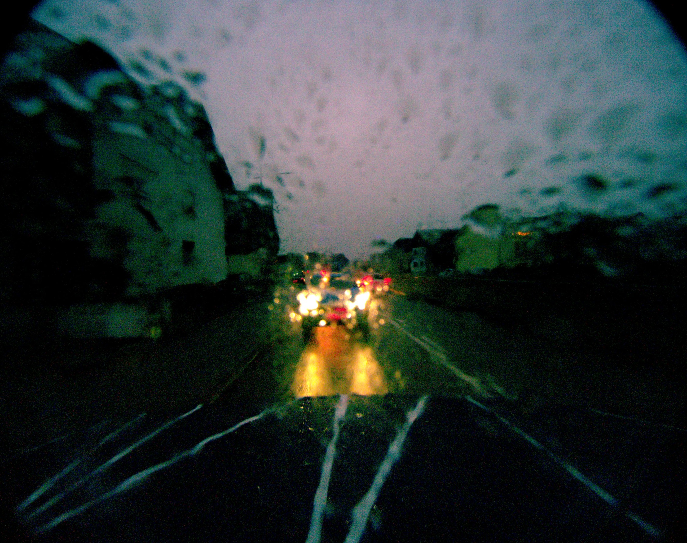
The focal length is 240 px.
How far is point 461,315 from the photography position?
9.23 meters

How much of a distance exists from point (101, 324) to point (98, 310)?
274 millimetres

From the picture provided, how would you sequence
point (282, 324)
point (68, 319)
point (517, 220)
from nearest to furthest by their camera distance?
point (68, 319)
point (282, 324)
point (517, 220)

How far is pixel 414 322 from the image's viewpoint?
7.78 meters

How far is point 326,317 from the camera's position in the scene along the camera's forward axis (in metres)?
5.93

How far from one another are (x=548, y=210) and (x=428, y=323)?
107ft

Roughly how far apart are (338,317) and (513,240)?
34.3 meters

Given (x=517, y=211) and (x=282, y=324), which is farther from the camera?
(x=517, y=211)

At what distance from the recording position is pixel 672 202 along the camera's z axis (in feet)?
36.0

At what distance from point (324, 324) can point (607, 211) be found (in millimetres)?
33071

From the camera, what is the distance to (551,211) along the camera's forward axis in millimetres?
29675

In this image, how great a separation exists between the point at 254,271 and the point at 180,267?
1317cm

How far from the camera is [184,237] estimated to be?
12752 millimetres

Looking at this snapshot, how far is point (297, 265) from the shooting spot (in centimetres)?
4554

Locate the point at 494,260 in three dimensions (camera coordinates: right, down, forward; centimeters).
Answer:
(2069, -186, 3341)

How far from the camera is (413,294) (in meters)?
15.0

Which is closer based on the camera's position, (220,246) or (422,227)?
(220,246)

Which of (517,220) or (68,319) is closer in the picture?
(68,319)

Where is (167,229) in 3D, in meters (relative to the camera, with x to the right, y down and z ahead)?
(-8.44, -2.10, 11.46)

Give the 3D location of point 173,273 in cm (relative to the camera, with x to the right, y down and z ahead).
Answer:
(-840, -5, 1184)

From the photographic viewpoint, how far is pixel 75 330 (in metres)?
4.55

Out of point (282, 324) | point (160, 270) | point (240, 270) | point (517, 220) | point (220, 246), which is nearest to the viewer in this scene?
point (282, 324)

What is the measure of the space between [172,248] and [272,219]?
71.4ft
